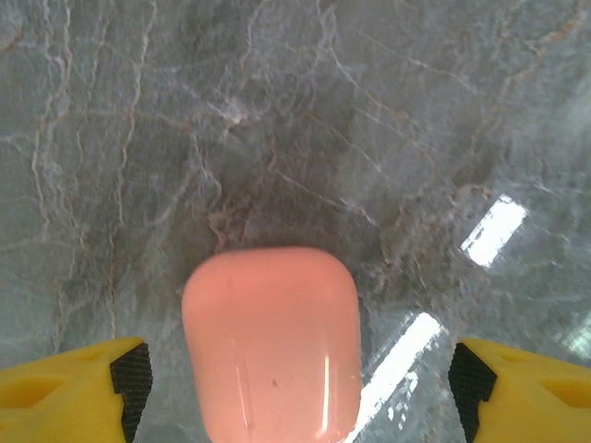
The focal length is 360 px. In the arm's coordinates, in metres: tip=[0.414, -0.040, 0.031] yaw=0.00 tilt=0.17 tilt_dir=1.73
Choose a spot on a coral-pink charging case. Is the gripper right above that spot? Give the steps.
Coral-pink charging case: pixel (270, 341)
Where the gripper would land: (300, 354)
Offset right in the picture ≈ -0.008 m
Offset up in the picture ≈ 0.006 m
Picture right, in the arm's axes = (cos(yaw), sin(yaw)) = (cos(0.00), sin(0.00)) = (1.000, 0.000)
Picture up, in the arm's axes = (-sin(yaw), cos(yaw)) = (0.000, 1.000)
Move = offset right · picture right + offset up · picture up = -0.008 · (1.000, 0.000) + 0.006 · (0.000, 1.000) = (-0.008, 0.006) m
Target = tip + move = (0.414, -0.040) + (-0.008, 0.006) = (0.406, -0.034) m
Length of the move = √((-0.008)² + 0.006²) = 0.010 m
Lined up (within 0.02 m)? 0.010 < 0.02, so yes
